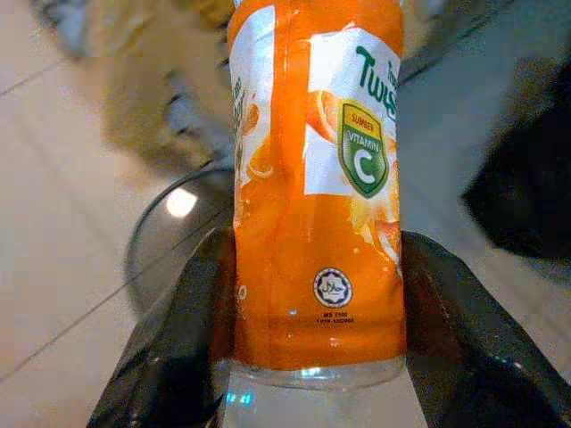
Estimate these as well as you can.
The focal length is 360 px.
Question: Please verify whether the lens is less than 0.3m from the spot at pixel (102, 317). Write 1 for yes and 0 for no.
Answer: 0

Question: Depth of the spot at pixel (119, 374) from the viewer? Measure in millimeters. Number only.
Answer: 60

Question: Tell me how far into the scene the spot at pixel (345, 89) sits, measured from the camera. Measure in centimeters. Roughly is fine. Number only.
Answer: 8

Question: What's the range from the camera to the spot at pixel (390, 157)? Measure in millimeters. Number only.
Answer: 89

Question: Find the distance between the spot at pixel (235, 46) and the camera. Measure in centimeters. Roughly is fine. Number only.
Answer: 10

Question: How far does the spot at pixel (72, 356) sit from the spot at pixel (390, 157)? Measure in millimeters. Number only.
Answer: 758

